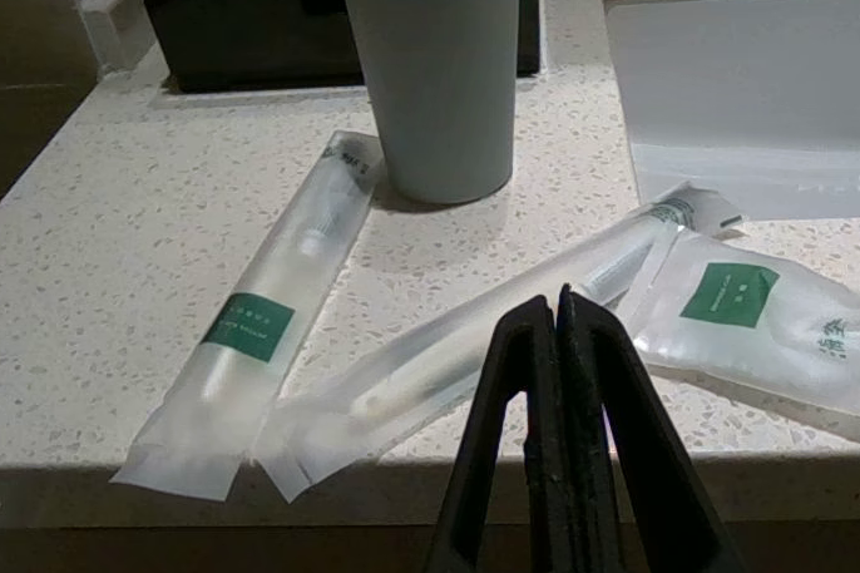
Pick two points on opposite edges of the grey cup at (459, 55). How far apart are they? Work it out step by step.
True size ~ 6.5 cm
Endpoints: (357, 55), (517, 55)
Size in the image = 517 - 357 = 160 px
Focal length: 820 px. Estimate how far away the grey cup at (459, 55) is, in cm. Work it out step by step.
Depth = focal length * true size / size in the image = 820 * 6.5 / 160 = 33.3 cm
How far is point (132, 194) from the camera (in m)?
0.399
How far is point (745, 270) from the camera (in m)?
0.292
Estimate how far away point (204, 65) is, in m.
0.459
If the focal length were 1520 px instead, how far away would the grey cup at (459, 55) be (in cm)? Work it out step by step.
Depth = focal length * true size / size in the image = 1520 * 6.5 / 160 = 61.8 cm
